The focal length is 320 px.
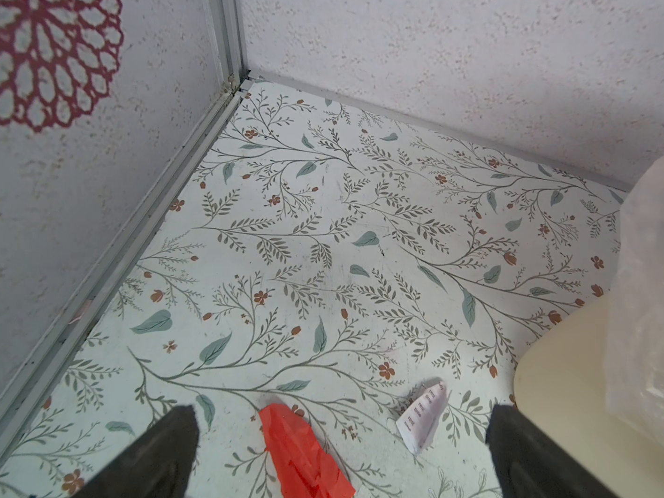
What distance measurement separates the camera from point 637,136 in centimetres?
43.4

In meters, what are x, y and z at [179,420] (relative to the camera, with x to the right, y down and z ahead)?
(-0.040, 0.042, 0.085)

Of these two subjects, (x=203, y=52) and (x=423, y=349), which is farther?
(x=203, y=52)

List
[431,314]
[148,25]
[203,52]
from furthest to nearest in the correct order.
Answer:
[203,52], [148,25], [431,314]

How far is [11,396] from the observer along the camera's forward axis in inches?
11.71

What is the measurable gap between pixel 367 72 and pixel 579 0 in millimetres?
260

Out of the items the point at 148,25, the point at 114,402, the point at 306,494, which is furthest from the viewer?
the point at 148,25

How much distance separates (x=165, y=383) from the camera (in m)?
0.277

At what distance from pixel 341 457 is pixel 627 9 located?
0.525 m

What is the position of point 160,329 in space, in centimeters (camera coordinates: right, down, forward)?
(-15.7, 6.9, 29.7)

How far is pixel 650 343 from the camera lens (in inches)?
5.19

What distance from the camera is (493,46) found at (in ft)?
1.304

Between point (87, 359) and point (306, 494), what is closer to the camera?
point (306, 494)

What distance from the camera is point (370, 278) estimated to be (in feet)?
1.119

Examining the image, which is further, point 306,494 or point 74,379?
point 74,379

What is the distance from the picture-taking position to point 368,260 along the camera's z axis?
0.352 metres

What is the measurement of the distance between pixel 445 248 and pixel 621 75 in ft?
1.021

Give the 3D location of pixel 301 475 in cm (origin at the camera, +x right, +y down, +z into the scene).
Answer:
(-2.3, 16.2, 24.5)

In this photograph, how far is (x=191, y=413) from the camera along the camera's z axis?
9.2cm

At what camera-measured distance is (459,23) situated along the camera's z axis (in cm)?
38.9

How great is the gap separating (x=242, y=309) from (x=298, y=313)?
2.10 inches

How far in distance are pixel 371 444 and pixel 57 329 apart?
0.328 meters

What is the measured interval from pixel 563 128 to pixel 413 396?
433 millimetres
